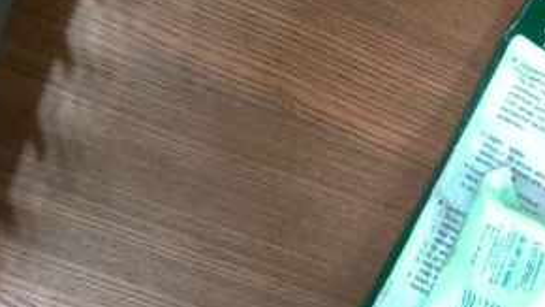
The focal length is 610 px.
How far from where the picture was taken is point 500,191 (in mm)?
238

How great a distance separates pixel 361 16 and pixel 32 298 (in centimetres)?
18.9

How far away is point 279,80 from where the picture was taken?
264 millimetres

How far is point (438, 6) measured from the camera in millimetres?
261

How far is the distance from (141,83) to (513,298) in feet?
0.569

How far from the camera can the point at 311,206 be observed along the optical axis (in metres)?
0.269

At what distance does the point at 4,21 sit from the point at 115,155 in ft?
0.249

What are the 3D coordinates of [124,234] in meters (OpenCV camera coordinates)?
(-0.064, 0.034, 0.271)

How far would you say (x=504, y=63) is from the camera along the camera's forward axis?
254mm

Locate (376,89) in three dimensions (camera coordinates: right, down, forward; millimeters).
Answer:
(46, -28, 264)

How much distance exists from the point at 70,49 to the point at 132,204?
0.072 m

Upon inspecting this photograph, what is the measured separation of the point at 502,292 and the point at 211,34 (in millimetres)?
157

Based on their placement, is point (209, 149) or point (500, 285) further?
point (209, 149)

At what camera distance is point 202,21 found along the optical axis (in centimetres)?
26.3

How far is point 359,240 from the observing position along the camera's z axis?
0.885 feet

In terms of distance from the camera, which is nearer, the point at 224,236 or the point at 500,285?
the point at 500,285

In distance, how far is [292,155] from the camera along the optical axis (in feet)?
0.876

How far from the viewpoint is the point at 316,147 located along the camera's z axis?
26.7 cm

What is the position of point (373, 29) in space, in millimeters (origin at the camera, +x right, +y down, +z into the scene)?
(44, -54, 262)

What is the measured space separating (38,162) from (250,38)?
0.107m
